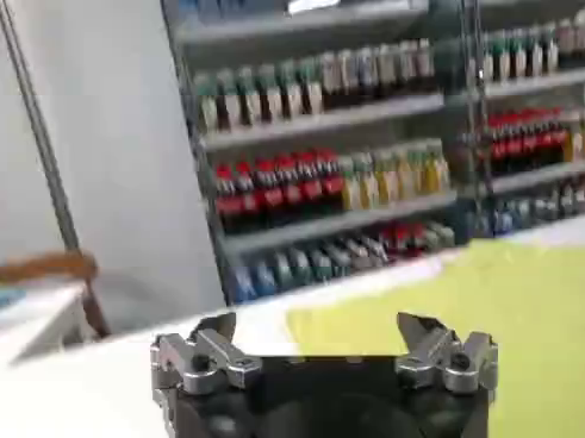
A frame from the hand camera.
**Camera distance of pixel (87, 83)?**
1.68 meters.

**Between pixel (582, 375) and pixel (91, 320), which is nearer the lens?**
Pixel (582, 375).

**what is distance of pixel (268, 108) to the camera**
1.32 meters.

